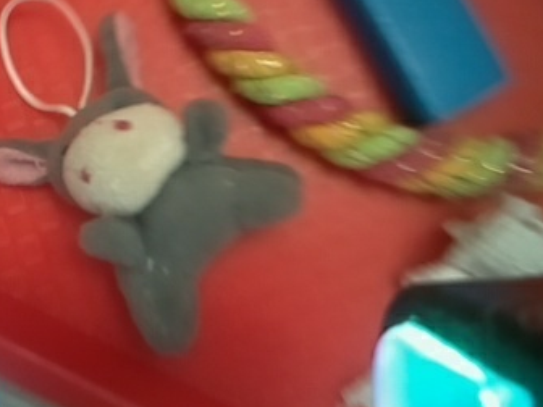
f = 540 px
Prompt: Point to the gray animal.
Response: column 159, row 188

Prompt: dist the spot at pixel column 450, row 204 to the spot at pixel column 117, row 331 (millimeters)?
Response: About 109 millimetres.

